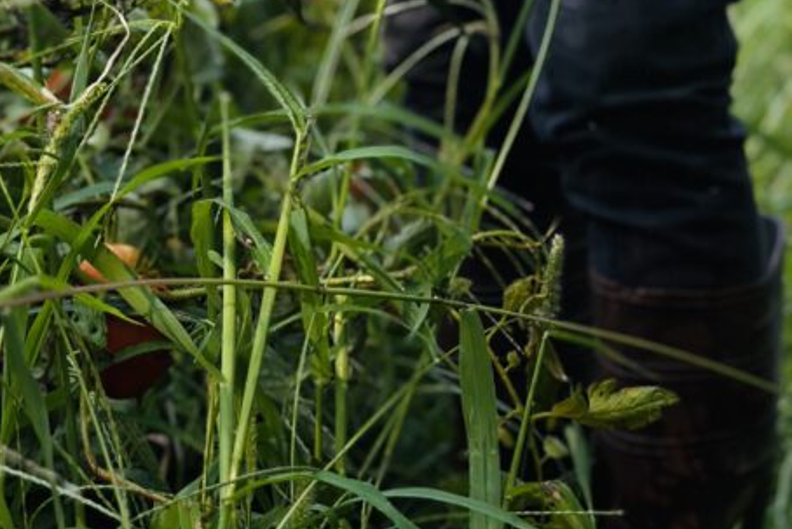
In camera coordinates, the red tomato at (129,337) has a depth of 1.3 m.
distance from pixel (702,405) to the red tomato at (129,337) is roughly 0.6 m
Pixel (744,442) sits 1.8 m from the camera.
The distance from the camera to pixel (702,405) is 1.7 m.
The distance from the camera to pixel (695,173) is 1.8 m.
